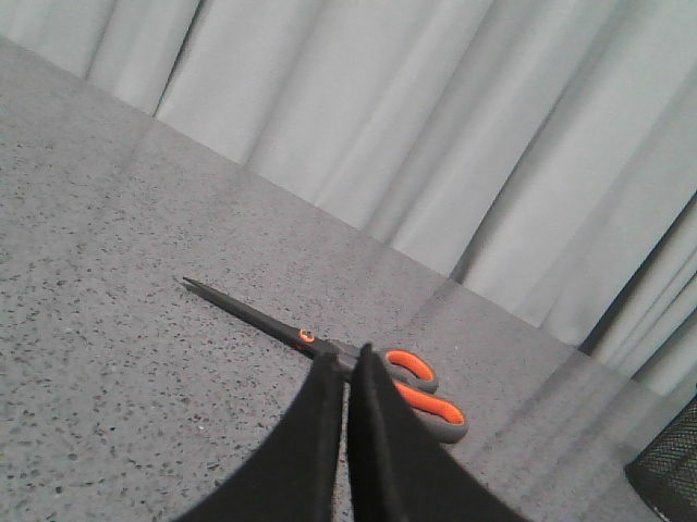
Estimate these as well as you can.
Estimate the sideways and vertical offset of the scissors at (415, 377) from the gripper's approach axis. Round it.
Right 0.05 m / down 0.14 m.
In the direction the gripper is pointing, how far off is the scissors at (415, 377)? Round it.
0.21 m.
